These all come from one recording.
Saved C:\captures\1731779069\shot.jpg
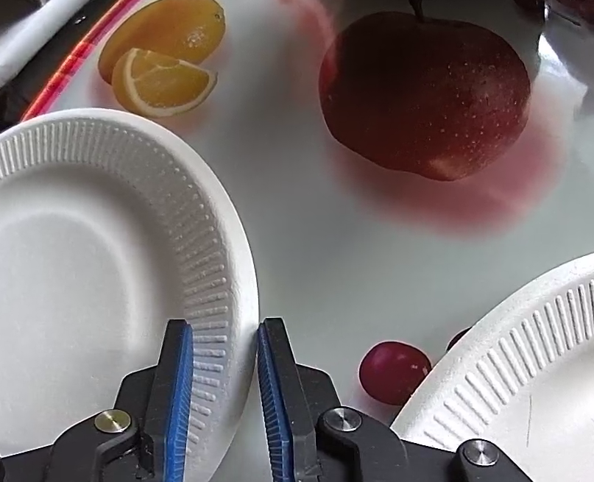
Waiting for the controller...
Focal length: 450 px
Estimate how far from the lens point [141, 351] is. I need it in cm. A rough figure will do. 13 centimetres
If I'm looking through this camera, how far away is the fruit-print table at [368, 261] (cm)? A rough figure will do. 14 centimetres
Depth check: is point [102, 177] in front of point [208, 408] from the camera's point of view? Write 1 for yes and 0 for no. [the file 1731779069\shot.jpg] 0
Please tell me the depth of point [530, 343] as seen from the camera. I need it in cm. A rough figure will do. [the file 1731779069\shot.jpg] 11 centimetres
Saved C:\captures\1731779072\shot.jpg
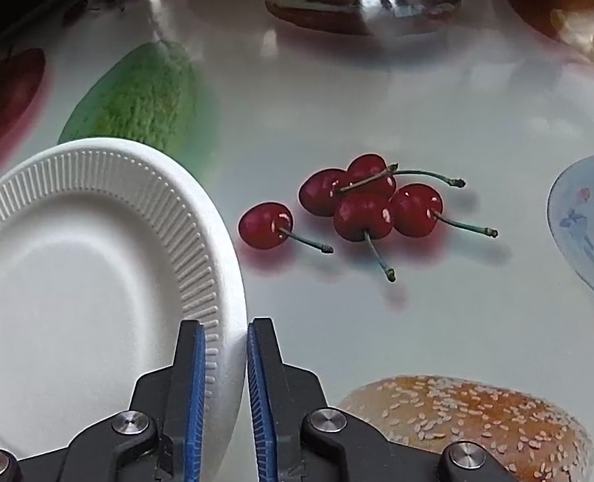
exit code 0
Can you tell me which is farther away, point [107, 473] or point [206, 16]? point [206, 16]
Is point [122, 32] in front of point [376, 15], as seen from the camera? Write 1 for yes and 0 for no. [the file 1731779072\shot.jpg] 0
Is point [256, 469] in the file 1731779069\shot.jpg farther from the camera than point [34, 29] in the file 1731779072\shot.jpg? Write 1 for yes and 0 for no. 0
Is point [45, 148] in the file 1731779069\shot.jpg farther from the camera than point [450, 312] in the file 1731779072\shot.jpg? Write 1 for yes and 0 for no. 1
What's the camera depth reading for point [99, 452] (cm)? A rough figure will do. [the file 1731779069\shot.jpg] 6 centimetres
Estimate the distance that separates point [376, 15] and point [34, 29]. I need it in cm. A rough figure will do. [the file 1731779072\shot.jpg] 22 centimetres
